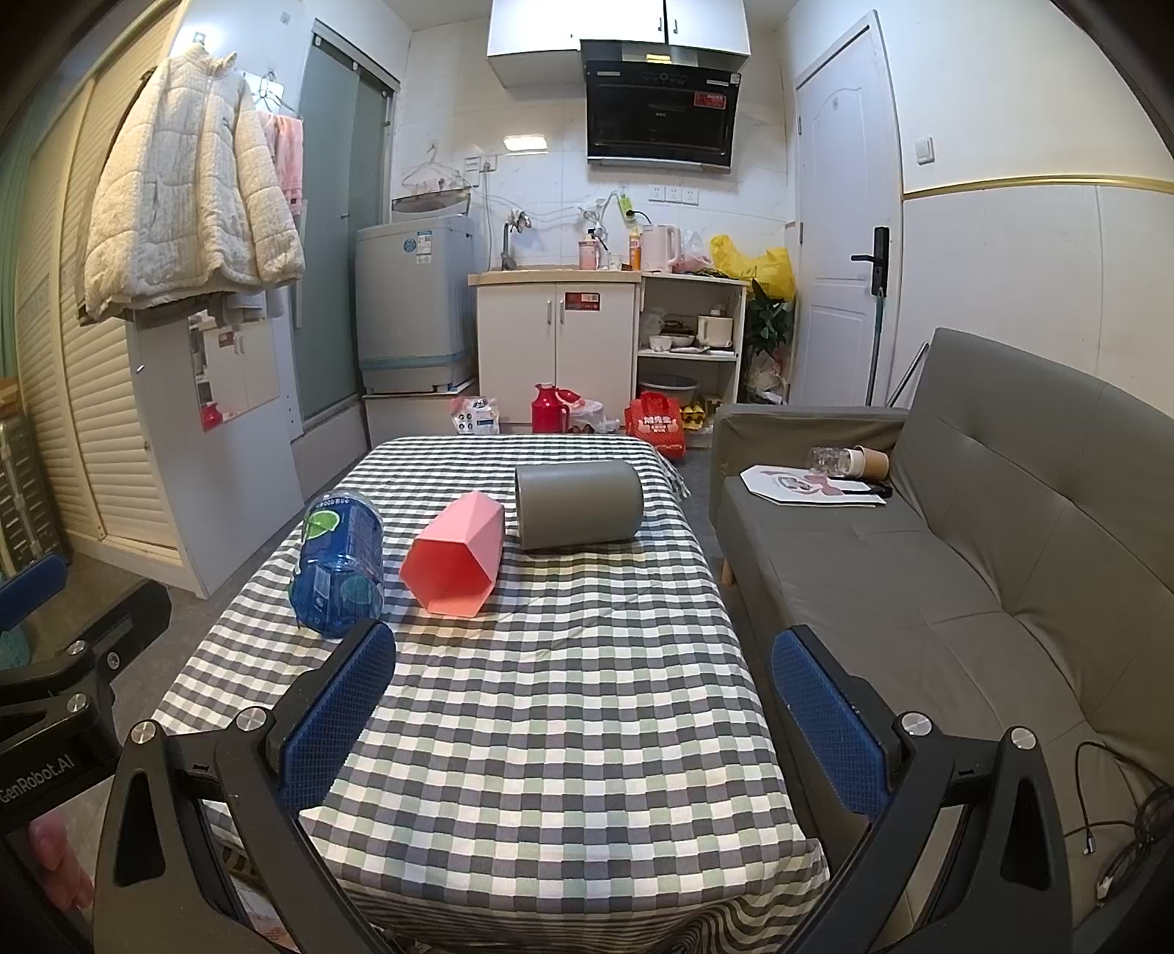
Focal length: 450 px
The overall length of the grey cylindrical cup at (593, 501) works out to 105 mm.
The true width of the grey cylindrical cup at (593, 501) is 68 mm.
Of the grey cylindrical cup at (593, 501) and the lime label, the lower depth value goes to the lime label.
